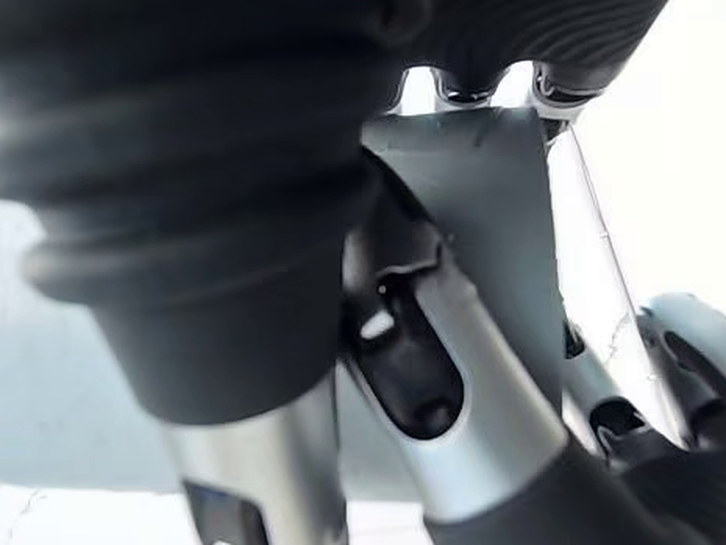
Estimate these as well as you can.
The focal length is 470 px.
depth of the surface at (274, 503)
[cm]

It's roughly 7.2 centimetres from the lens.

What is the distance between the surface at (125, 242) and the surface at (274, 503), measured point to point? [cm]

I'd say 4.5 centimetres.

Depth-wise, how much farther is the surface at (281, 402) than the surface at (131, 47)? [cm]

Looks like 2.4 centimetres.

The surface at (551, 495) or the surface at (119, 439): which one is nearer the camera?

Closer: the surface at (551, 495)

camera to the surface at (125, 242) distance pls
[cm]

It's roughly 5.4 centimetres from the lens.

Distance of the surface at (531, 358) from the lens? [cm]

8.9 centimetres.

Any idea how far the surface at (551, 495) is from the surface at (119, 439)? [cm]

It comes to 9.4 centimetres.

